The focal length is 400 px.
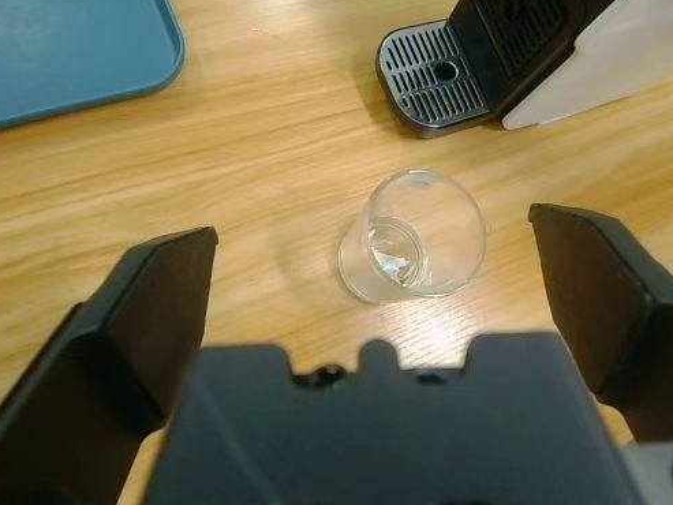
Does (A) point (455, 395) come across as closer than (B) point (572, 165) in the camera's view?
Yes

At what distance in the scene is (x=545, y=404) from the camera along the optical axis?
46 millimetres

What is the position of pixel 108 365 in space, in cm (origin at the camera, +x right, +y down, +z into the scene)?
(-4.2, 2.1, 7.8)

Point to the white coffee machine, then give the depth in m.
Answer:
(658,2), 0.205 m

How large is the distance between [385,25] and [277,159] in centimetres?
15.4

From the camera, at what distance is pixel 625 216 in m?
0.348

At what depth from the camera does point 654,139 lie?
0.376 metres

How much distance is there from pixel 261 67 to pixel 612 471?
0.321m

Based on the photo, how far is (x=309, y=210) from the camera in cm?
28.9

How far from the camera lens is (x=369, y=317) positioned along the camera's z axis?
282mm

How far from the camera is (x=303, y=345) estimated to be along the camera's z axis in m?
0.269

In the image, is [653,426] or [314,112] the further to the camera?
[314,112]

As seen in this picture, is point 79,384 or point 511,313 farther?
point 511,313

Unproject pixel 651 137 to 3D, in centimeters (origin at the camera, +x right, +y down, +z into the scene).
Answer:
(30.8, -11.3, 37.6)

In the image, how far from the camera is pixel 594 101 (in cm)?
34.4

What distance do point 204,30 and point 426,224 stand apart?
21.4 centimetres

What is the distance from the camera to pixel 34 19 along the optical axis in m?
0.276

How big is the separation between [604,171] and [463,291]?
0.188 m
